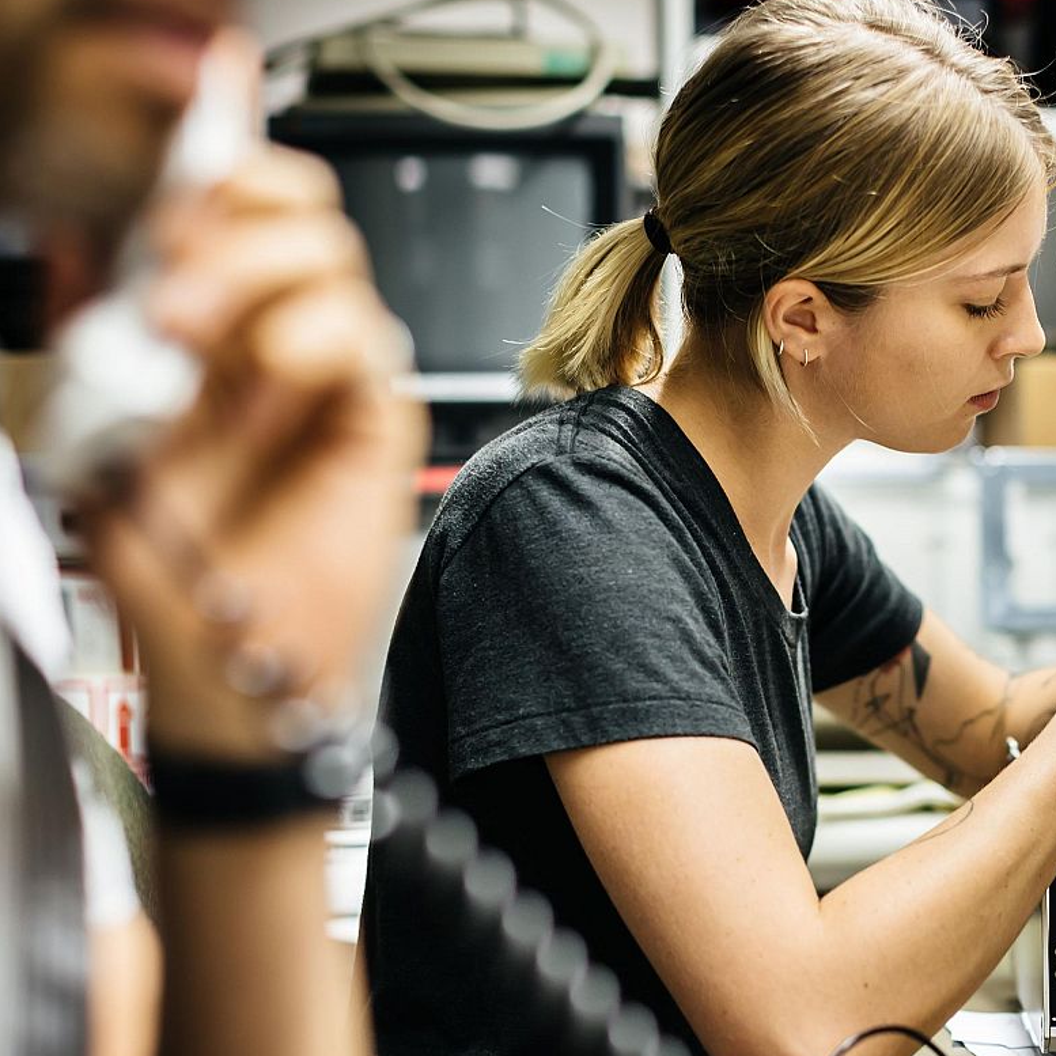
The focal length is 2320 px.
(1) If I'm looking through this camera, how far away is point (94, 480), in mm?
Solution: About 689 millimetres.
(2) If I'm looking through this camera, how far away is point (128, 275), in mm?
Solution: About 695 millimetres.
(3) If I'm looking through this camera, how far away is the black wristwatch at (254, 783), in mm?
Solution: About 710 millimetres.
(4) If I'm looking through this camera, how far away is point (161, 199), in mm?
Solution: About 696 millimetres.
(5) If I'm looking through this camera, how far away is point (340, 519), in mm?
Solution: About 710 millimetres.
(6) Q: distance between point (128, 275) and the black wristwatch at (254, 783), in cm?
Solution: About 15.9 centimetres.
